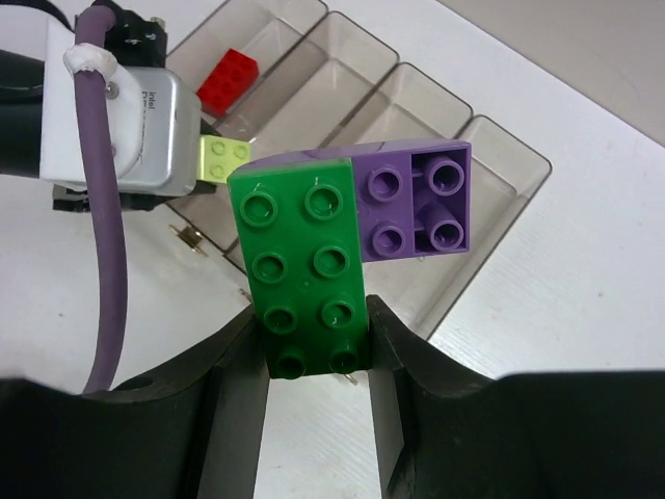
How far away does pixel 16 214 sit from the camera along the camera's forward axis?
375mm

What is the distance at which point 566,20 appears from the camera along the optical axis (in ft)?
1.201

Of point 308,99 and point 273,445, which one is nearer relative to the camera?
point 273,445

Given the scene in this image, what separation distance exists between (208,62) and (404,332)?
401 mm

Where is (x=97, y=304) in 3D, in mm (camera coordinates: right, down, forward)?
(-209, 45, 358)

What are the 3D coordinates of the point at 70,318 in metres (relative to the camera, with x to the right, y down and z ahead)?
(-0.231, 0.058, 0.355)

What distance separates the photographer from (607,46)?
0.362 meters

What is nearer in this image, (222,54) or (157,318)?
(157,318)

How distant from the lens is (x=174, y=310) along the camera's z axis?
0.359m

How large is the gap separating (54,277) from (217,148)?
209 mm

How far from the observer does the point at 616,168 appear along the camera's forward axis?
397 mm

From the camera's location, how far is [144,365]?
1.141 ft

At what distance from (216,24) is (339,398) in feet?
1.280

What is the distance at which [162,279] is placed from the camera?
0.364 metres

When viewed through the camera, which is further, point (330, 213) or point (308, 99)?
point (308, 99)

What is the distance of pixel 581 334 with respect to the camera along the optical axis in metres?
0.361

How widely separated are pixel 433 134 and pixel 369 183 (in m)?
0.318
